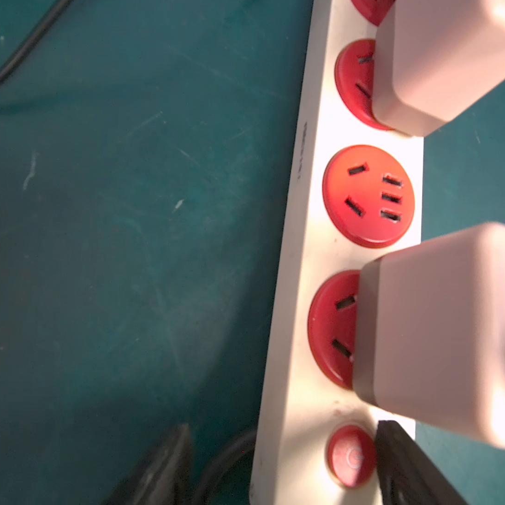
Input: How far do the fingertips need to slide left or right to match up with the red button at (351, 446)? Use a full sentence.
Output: The lateral shift required before the jaws line up with the red button at (351, 446) is 1.9 cm right.
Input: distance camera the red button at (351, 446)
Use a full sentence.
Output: Measured from the camera, the red button at (351, 446) is 8.9 cm away.
